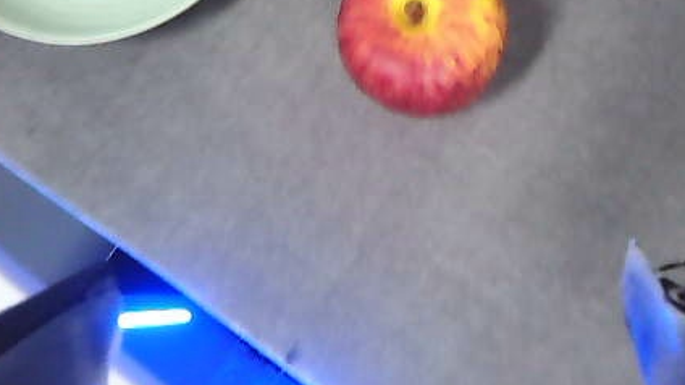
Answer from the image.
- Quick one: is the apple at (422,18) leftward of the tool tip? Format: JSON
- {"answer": false}
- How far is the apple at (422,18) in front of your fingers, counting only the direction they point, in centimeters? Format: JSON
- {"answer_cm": 17.7}
